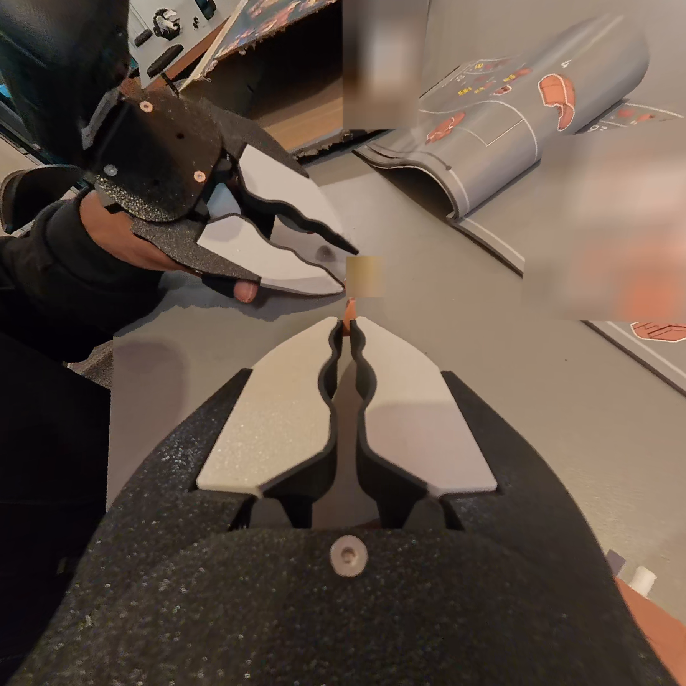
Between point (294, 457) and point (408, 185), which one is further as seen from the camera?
point (408, 185)

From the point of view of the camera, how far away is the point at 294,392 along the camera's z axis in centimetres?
8.7

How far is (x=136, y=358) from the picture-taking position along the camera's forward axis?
11.62 inches

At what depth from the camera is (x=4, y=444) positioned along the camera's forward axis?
20.3cm

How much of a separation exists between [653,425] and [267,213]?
228 millimetres

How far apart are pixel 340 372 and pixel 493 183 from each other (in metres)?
0.148

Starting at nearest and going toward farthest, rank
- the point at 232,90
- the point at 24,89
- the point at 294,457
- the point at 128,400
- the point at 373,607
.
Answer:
the point at 373,607 → the point at 294,457 → the point at 24,89 → the point at 128,400 → the point at 232,90

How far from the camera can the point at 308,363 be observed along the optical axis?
0.098 metres

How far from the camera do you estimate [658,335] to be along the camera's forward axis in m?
0.133

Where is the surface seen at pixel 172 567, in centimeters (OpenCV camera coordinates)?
(-2.6, 3.5, 4.8)

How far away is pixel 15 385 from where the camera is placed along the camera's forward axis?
23.3 centimetres

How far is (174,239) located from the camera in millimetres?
177

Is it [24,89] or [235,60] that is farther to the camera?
[235,60]

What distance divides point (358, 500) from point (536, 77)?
25.8 cm

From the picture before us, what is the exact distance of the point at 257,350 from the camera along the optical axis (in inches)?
9.23

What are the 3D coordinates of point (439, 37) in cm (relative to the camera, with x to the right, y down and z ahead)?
(10.2, -32.5, 32.7)

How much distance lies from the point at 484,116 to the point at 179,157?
179 mm

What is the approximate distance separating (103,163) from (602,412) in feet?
0.884

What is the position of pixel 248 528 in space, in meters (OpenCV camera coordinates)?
(-0.017, 0.034, 0.057)

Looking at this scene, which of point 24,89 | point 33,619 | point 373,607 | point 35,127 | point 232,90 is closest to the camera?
point 373,607

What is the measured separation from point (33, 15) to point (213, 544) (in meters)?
0.148

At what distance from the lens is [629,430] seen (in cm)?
12.5
